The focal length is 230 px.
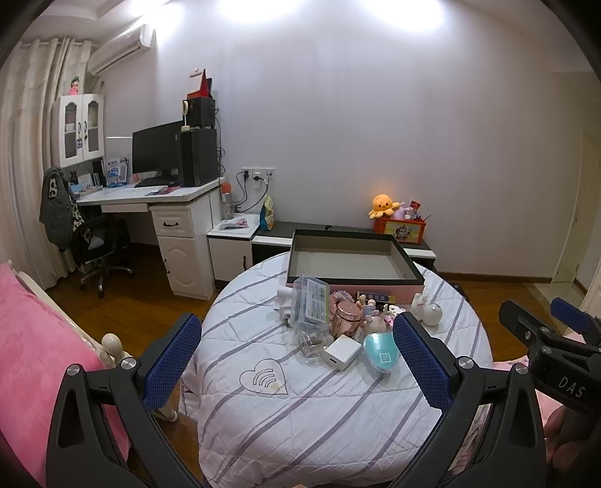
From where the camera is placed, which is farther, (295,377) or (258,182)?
(258,182)

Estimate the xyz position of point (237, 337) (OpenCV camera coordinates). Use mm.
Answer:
(-94, 149, 354)

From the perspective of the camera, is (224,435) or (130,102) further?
(130,102)

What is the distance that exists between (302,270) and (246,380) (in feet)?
1.001

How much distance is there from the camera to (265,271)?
539 mm

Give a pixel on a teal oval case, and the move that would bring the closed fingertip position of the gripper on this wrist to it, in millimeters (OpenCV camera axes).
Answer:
[381,353], offset (125, 119, 165)

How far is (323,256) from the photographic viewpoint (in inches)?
24.01

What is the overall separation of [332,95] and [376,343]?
152.6cm

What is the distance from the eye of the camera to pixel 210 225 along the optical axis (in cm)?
144.4

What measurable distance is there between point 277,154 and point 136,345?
1542 mm

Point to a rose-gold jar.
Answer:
(347, 319)

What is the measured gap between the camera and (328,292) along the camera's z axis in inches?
15.76

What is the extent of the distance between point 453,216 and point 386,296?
1579 millimetres

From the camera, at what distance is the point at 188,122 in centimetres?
118.7

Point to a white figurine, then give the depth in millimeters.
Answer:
[426,310], 371 millimeters

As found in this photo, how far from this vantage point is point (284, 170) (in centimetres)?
156.0

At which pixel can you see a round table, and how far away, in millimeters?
[308, 420], 228 millimeters

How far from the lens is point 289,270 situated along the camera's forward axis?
0.444 metres

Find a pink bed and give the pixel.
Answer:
(34, 338)

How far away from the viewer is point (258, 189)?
1.621 meters

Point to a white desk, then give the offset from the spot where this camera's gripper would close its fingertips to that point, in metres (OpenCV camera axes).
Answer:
[165,210], offset (-0.755, -0.246, 1.060)

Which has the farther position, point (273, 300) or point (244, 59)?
point (244, 59)

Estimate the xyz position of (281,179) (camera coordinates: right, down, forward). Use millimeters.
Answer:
(-98, -475, 1594)
